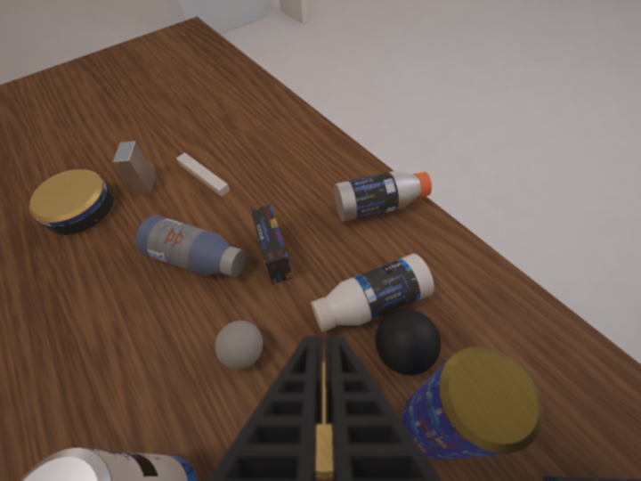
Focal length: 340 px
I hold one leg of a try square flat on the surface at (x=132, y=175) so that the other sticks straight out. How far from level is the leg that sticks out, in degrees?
0
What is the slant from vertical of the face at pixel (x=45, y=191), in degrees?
90
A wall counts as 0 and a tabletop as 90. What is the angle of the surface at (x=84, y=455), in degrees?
46
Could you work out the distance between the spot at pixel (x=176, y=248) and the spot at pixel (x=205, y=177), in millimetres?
134
